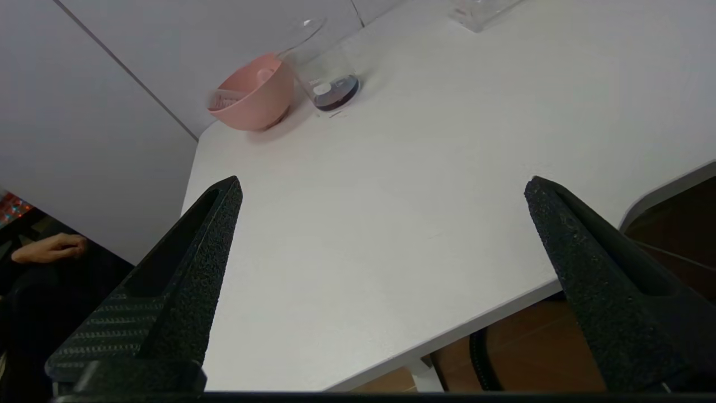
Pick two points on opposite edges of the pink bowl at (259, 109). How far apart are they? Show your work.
Real span: about 12.7 cm
Opposite edges: (228, 125), (287, 65)
Span in the image = sqrt((287 - 228)^2 + (125 - 65)^2) = 84 px
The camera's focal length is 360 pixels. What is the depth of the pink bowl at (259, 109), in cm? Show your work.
Distance from the camera = focal length * real span / span in the image = 360 * 12.7 / 84 = 54.4 cm
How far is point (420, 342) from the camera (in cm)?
24.7
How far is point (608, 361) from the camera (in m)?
0.079
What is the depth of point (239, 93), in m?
0.615
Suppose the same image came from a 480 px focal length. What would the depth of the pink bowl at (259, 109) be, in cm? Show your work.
Distance from the camera = focal length * real span / span in the image = 480 * 12.7 / 84 = 72.6 cm
